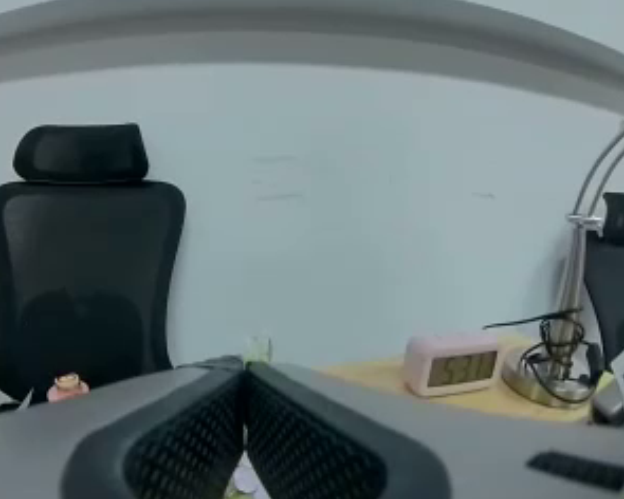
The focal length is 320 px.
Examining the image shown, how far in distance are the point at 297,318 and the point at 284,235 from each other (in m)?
0.233

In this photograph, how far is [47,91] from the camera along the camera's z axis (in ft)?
2.079

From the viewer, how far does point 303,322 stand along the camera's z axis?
2.910 feet

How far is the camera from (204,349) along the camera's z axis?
33.76 inches

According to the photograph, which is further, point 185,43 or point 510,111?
point 510,111

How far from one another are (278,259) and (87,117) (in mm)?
655

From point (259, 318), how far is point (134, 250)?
0.380m

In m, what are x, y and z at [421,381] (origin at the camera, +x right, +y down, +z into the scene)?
(0.142, 0.167, 0.400)

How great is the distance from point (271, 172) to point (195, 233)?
25.6 cm

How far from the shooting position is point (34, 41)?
1.931 feet

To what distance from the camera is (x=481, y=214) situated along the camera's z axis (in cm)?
91.3

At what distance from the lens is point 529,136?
2.937 ft

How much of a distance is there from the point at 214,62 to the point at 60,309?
734 millimetres

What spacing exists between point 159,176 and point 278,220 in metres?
0.333

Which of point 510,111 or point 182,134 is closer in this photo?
point 182,134

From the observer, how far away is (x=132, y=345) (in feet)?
2.145

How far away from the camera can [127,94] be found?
26.93 inches

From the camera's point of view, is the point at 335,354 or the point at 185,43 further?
the point at 335,354

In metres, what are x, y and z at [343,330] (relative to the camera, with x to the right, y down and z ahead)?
(0.092, 0.230, 0.911)

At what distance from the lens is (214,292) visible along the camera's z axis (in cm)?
82.9

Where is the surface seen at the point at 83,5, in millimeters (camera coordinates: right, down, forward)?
(-547, -613, 525)
